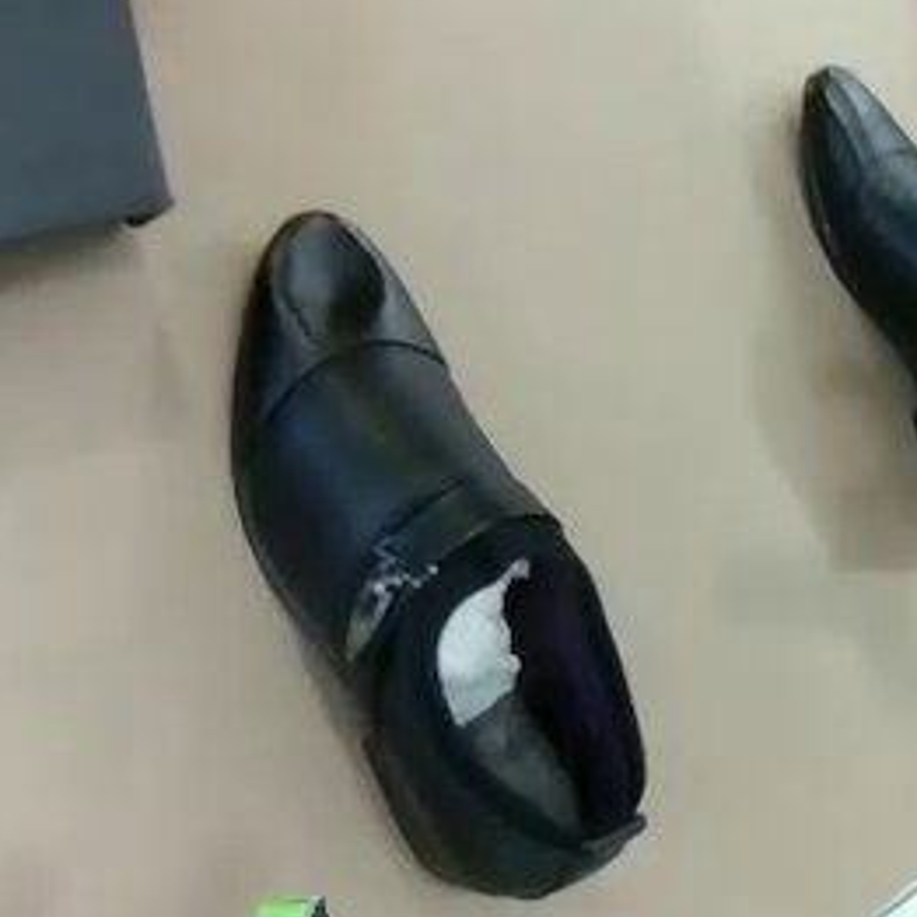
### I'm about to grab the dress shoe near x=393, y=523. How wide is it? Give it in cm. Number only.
9.8

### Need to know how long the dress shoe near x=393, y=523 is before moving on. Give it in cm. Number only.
25.9

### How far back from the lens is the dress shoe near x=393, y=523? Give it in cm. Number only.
43.1

